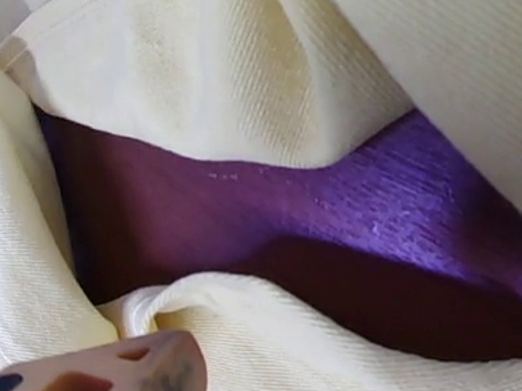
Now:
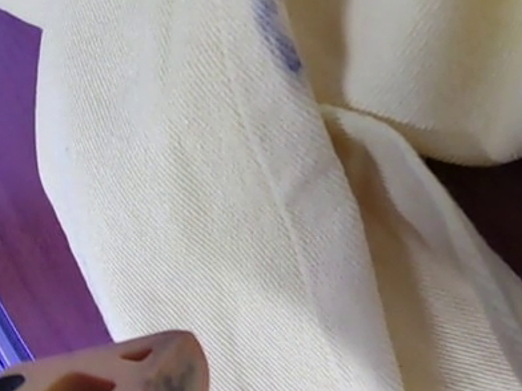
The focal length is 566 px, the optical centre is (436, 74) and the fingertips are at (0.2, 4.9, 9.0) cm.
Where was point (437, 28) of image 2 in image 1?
[251, 51]
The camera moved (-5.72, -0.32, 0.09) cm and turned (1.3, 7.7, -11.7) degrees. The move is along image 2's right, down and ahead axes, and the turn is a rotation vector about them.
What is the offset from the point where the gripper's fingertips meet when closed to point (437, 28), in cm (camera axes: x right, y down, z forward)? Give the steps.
Match in image 1: (251, 51)
Lens distortion: small
Corrected for the turn = (251, 51) rotated by (-1.3, -7.7, 11.7) degrees = (171, 16)
Shift in x = 171 - 437 = -266 px
Pixels from centre = 171 - 436 = -265 px
Depth = (focal length * move right - pixels from centre * move ahead) / shift = (566 * (-5.72) - (-265) * 0.09) / (-266) = (-3237.52 - (-23.85)) / (-266) = -3213.67 / (-266) = 12.1 cm
Right of the camera = (x - centre x) * depth / focal length = (437 - 436) * 12.1 / 566 = 0.0 cm
Down from the camera = (y - centre y) * depth / focal length = (28 - 74) * 12.1 / 566 = -1.0 cm
From the fingertips = (right, down, depth) - fingertips = (0.0, -1.0, 12.1) - (0.2, 4.9, 9.0) = (-0.2, -5.9, 3.1) cm
Would the fingertips close on that exact spot? no
